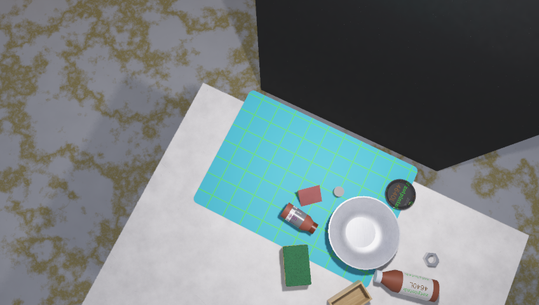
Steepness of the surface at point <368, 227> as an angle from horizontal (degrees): 0
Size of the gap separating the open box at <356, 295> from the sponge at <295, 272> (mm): 61
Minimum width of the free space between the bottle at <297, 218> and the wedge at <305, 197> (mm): 16
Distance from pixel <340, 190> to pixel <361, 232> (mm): 122
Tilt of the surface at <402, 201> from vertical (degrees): 90
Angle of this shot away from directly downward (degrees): 11
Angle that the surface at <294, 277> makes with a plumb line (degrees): 90
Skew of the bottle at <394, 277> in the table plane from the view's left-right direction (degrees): 14
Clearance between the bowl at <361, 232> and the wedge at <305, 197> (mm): 56
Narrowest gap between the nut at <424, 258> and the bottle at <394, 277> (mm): 32
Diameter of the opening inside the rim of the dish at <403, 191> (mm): 77
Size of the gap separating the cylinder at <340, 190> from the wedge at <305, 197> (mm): 34
